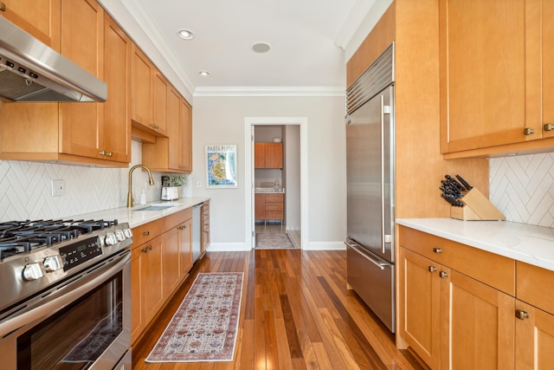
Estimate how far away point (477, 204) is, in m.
1.62
